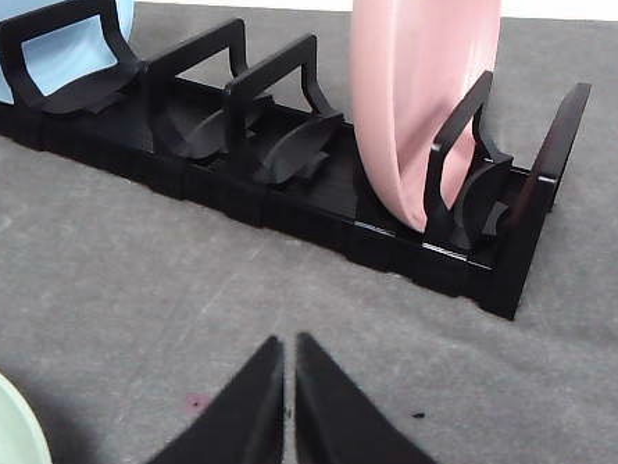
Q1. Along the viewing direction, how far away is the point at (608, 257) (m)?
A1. 0.35 m

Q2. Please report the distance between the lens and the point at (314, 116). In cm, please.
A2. 42 cm

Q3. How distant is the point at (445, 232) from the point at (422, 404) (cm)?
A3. 9 cm

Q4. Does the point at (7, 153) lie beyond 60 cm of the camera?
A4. nope

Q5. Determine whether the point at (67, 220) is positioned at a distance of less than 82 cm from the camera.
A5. yep

